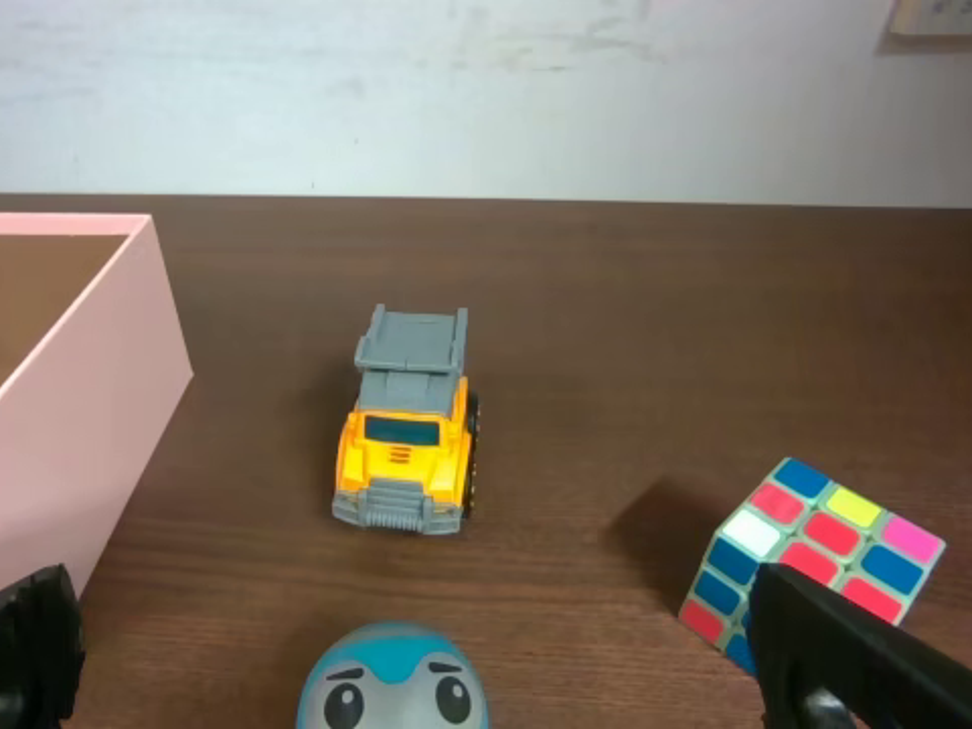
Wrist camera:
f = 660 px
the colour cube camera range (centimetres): 22
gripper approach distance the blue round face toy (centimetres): 6
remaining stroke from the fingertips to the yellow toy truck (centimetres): 17
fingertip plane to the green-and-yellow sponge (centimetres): green-and-yellow sponge not visible
